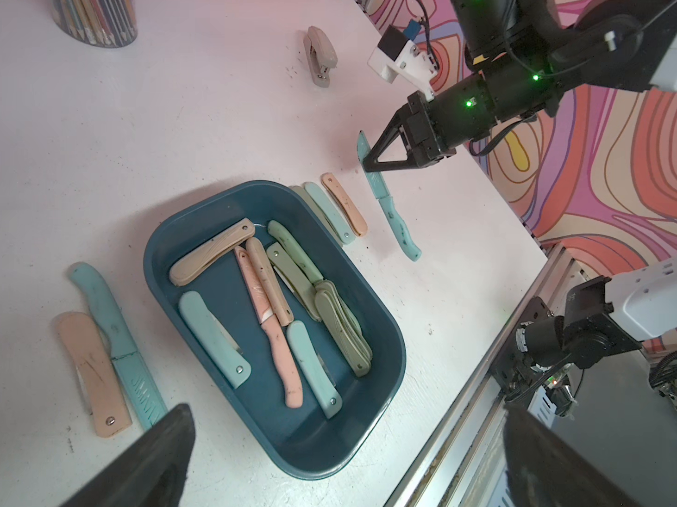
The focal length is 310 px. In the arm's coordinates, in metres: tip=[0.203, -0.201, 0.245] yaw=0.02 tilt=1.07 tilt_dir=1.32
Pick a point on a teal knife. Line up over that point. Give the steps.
Teal knife: pixel (375, 178)
Going straight down, the gripper lands at: (225, 436)
Error right in the picture ~ 0.131 m
Error up in the picture ~ 0.281 m
Picture right, in the arm's axes = (cos(yaw), sin(yaw)) = (cos(0.02), sin(0.02)) = (1.000, 0.020)
Picture up, in the arm's axes = (-sin(yaw), cos(yaw)) = (-0.020, 1.000)
Move = error right * picture right + error up * picture up = 0.131 * (1.000, 0.020) + 0.281 * (-0.020, 1.000) = (0.125, 0.284) m
New position = tip + move = (0.203, -0.201) + (0.125, 0.284) = (0.328, 0.083) m
Length of the move = sqrt(0.125**2 + 0.284**2) = 0.310 m
Already lined up (within 0.02 m)? 0.310 >= 0.02, so no
